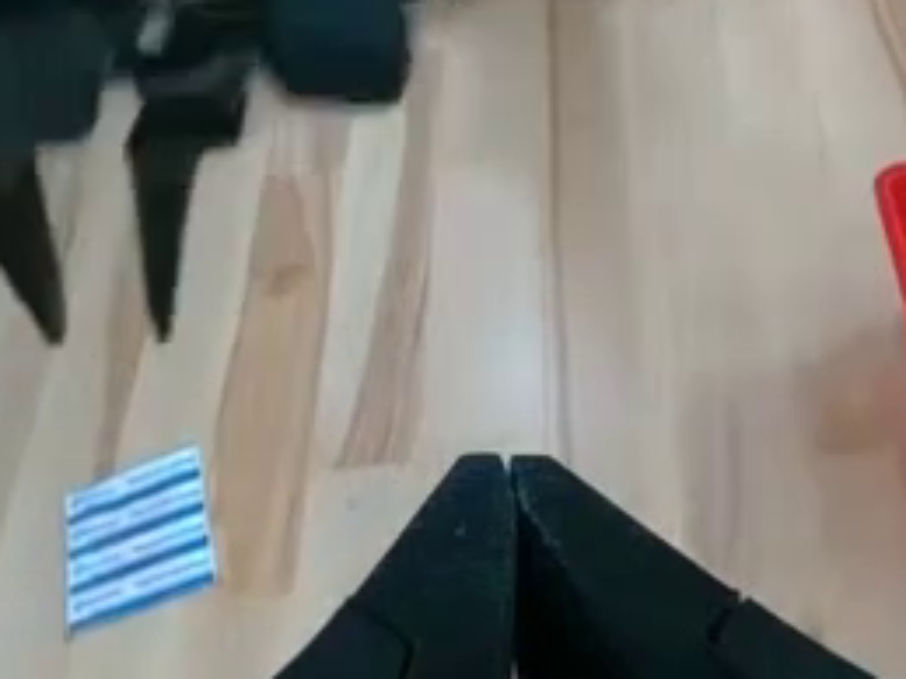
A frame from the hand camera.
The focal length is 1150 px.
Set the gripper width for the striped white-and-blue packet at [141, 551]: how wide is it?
6.0 centimetres
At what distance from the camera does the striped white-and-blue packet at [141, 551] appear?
43.6 centimetres
